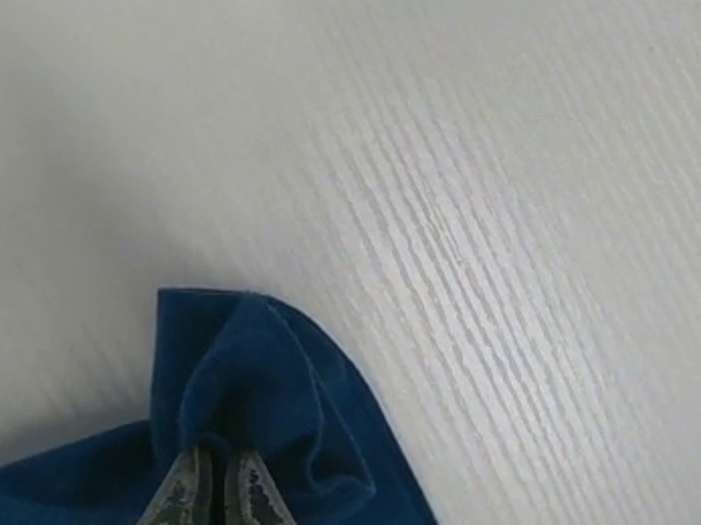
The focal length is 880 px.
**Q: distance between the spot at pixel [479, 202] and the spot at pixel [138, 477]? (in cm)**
11

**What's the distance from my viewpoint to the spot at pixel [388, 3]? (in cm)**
22

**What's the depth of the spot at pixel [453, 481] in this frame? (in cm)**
22

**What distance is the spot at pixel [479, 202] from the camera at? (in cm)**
22

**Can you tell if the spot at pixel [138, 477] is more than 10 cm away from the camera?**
yes

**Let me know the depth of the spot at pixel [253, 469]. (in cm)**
13

